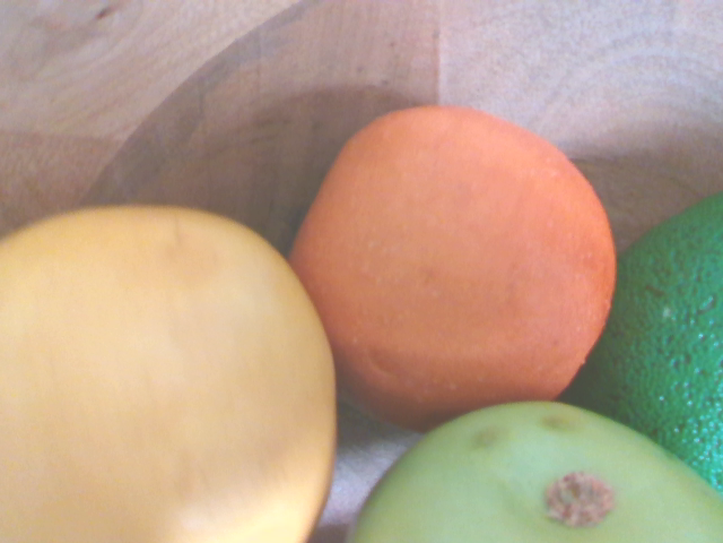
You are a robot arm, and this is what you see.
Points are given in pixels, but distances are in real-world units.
The distance separating the spot at (78,432) and the spot at (170,401) is roughly 1.4 centimetres.
The camera is separated from the spot at (78,432) by 10.9 centimetres.
The spot at (146,407) and the spot at (175,425) are 0.6 centimetres apart.
From the viewpoint of this photo, the spot at (175,425) is 11.1 centimetres away.
The distance between the lens and the spot at (170,401) is 11.2 centimetres.
